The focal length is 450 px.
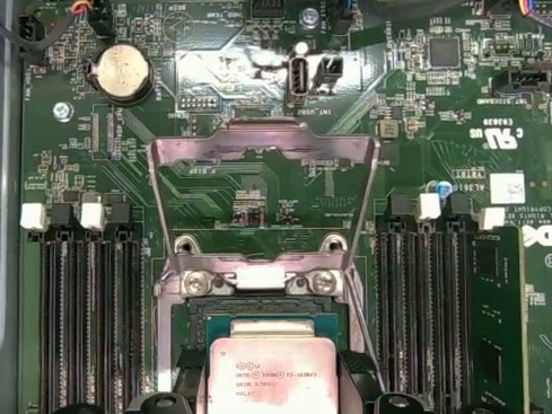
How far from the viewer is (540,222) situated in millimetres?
176

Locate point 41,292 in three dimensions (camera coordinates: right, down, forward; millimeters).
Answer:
(-87, 32, 161)

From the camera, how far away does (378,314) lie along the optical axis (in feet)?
0.558

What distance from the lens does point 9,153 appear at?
15.9 cm

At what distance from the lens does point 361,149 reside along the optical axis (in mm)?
172

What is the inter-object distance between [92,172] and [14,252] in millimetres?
41

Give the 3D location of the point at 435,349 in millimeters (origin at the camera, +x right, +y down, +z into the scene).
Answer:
(59, 53, 170)

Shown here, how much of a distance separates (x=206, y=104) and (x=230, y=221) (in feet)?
0.151

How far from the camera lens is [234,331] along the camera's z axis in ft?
0.500

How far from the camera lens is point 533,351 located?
0.175 m

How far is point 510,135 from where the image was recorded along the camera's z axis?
17.7 cm

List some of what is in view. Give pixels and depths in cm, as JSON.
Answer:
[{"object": "green motherboard", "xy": [429, 146], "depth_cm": 17.5}]

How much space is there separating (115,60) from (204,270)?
0.279 ft

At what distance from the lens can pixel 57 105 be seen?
0.540 ft

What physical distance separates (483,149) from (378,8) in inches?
2.65
